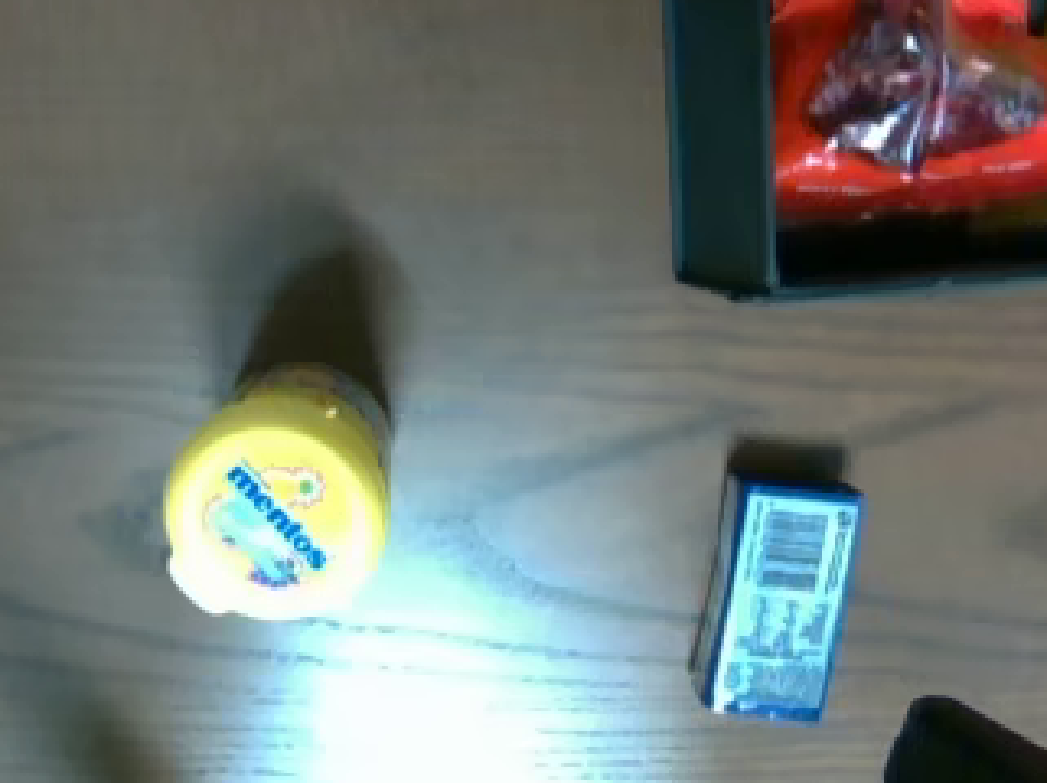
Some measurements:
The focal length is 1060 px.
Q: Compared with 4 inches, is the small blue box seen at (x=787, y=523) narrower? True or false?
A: True
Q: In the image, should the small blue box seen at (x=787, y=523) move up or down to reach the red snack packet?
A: Up
